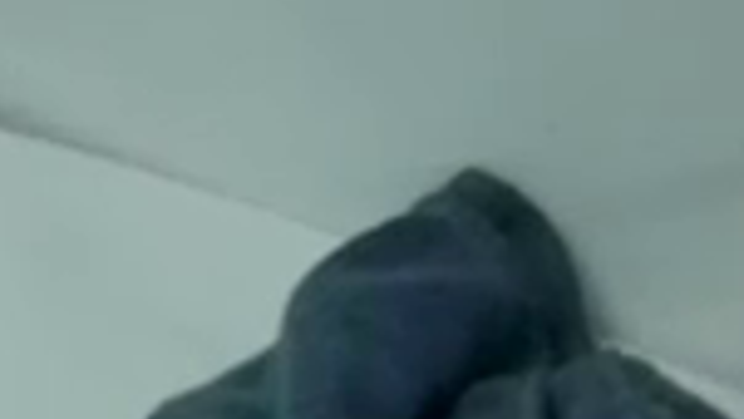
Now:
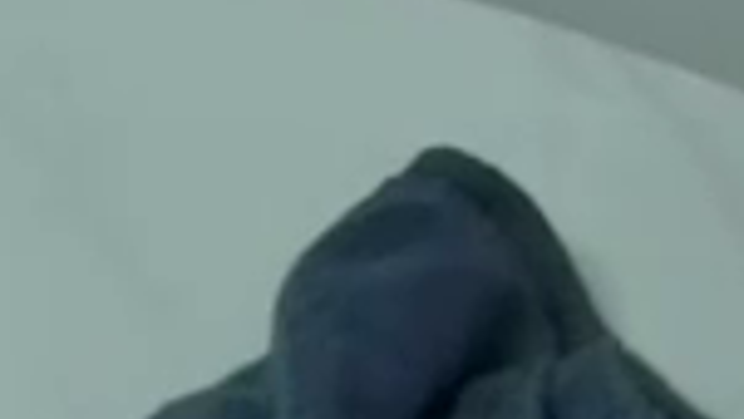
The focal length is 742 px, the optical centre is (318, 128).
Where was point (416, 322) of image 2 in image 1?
on the gripper
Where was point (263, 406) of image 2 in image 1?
on the gripper
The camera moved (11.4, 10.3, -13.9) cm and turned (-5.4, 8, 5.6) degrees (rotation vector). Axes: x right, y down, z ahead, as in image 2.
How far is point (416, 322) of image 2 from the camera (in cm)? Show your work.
Same point in image 1: it moves with the camera, so can't triangulate
Depth ≈ 12.1 cm
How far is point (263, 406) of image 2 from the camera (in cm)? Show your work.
Same point in image 1: it moves with the camera, so can't triangulate
Depth ≈ 11.1 cm
